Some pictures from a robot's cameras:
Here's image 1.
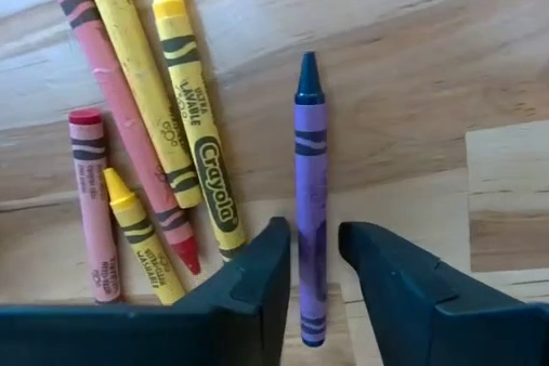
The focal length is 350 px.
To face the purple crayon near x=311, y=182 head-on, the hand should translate 6 mm left and 21 mm up.
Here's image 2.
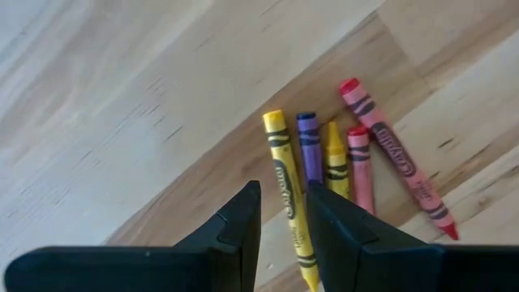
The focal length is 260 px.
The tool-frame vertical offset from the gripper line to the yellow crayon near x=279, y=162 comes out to 10 mm up.
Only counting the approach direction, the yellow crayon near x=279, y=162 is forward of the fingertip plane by 9 mm.
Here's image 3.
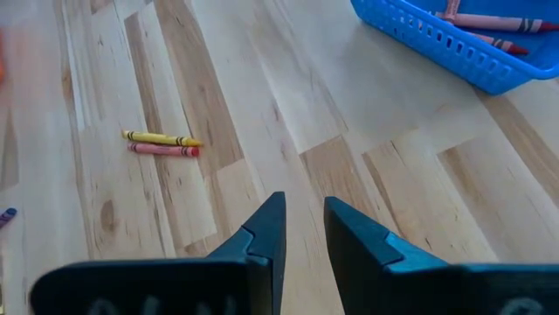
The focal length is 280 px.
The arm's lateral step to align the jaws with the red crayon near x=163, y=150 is 125 mm left.
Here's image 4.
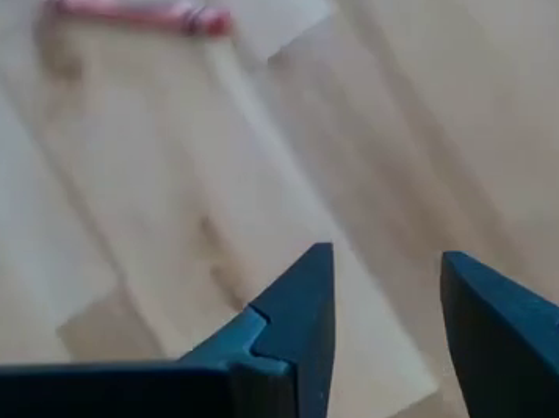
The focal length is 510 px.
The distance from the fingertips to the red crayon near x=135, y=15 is 166 mm.
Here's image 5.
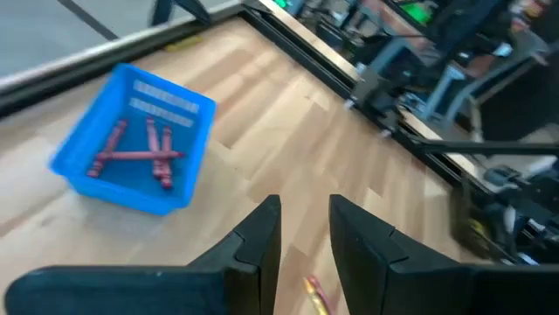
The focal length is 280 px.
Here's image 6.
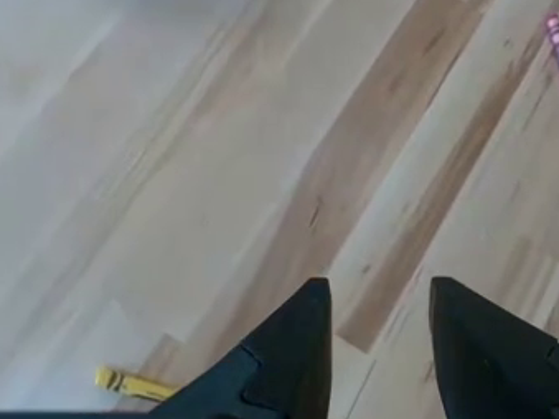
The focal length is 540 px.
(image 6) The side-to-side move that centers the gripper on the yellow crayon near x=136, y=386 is 113 mm left.
